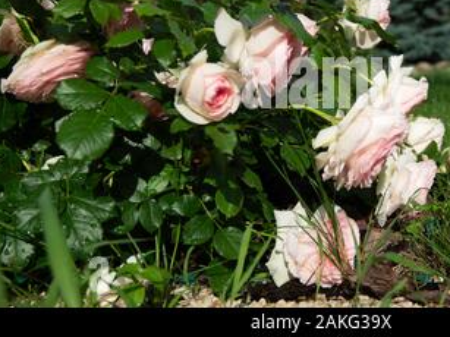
Operator: How far is the blade of grass seen at x=59, y=252 from where the picture was taken, in cm?
Robot: Approx. 88.9 cm.
